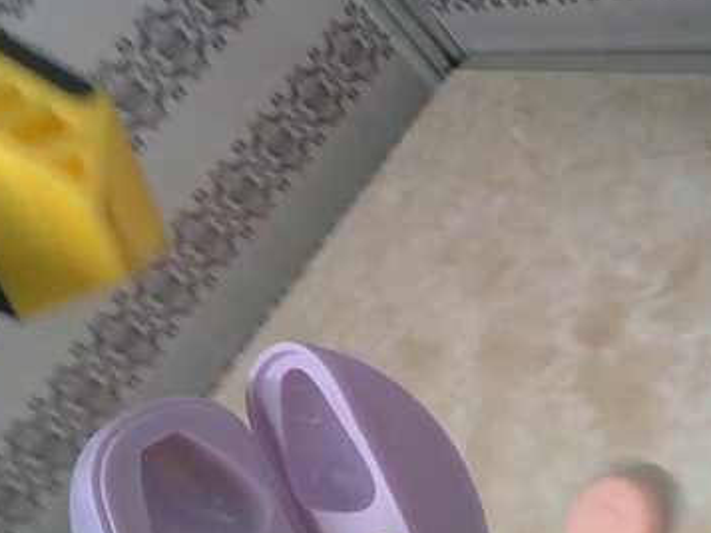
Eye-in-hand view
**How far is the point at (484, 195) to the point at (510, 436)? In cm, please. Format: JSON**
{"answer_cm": 22.9}

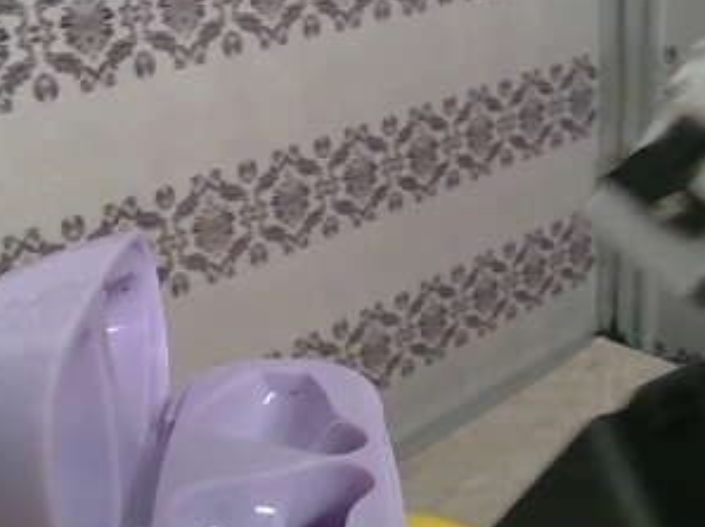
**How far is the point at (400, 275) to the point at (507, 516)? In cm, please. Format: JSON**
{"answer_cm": 48.7}

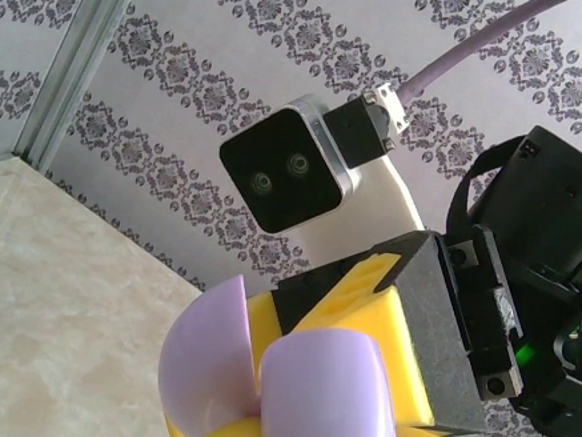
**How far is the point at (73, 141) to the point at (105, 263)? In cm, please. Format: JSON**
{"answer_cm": 22.6}

